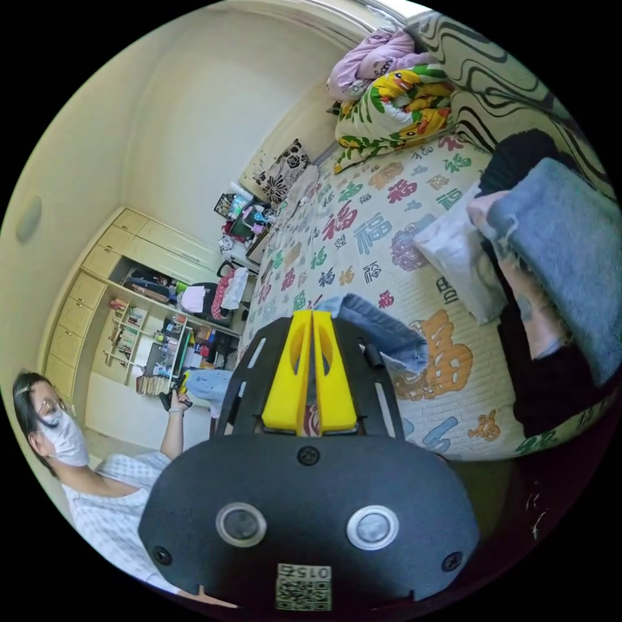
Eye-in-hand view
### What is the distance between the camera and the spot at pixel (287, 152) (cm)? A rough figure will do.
138

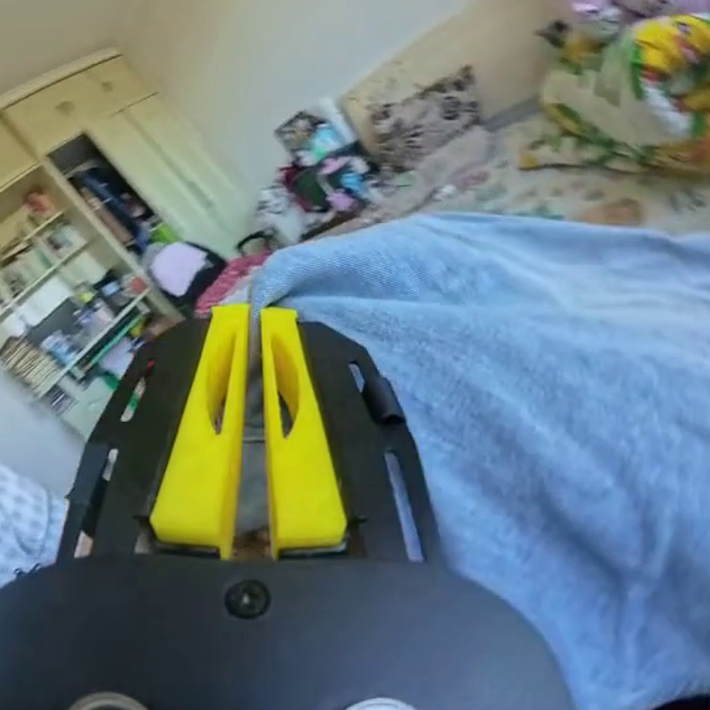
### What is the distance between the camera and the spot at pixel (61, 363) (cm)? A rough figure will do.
211

